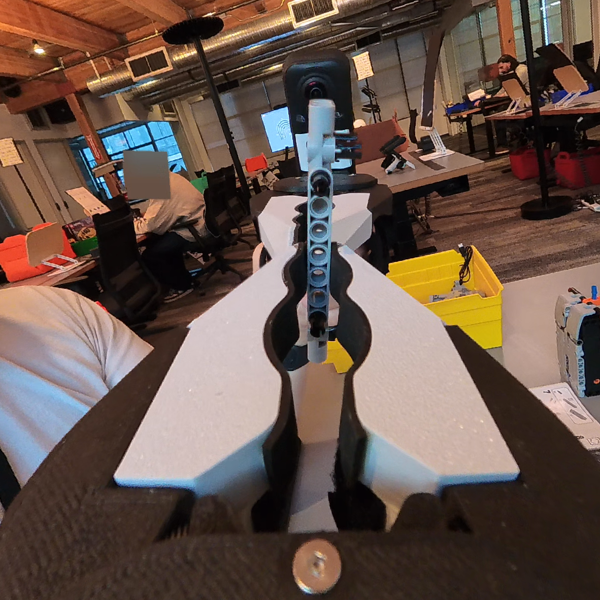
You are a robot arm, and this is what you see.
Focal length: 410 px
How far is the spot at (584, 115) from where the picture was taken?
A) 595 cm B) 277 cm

B

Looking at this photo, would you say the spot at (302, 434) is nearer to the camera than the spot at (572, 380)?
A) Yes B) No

B

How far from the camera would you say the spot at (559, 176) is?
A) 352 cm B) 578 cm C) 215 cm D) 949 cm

A

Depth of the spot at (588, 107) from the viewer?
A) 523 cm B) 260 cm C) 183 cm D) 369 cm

B

